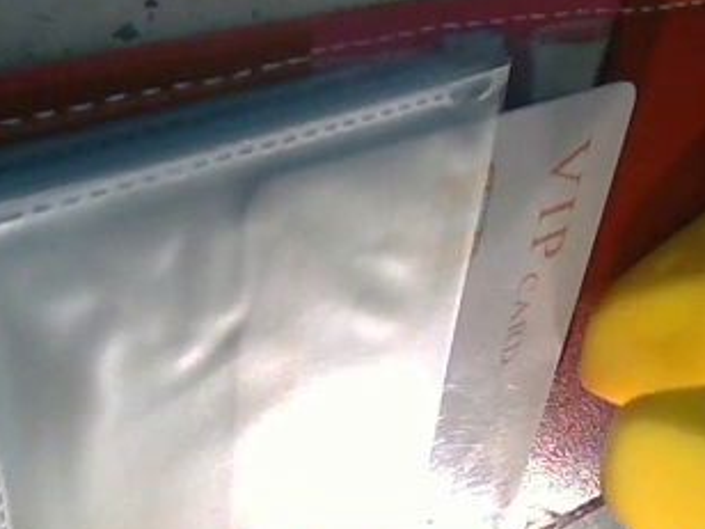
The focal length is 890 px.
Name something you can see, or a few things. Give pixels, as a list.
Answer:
- clear pocket (191, 340)

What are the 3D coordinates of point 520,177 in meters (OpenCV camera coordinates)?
(0.020, -0.010, 0.108)

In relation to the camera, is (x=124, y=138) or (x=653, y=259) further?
(x=653, y=259)

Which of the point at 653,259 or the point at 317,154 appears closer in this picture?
the point at 317,154

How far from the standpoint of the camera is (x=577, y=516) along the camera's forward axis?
18.1cm

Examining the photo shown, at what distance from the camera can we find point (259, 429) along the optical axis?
93 millimetres

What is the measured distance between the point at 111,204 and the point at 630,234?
3.34 inches

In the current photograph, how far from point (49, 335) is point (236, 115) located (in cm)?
2.5

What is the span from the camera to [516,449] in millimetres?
145

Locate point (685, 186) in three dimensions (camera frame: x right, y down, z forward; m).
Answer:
(0.049, -0.012, 0.133)

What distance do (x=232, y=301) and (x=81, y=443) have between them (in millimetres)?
18

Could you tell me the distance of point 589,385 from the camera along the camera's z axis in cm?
13.5

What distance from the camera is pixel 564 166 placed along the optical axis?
11.2 cm

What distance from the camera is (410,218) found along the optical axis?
0.304 feet

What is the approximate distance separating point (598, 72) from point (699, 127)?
28mm

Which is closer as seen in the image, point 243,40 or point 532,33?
point 243,40

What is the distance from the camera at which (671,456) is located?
0.325 feet

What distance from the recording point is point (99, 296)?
72mm
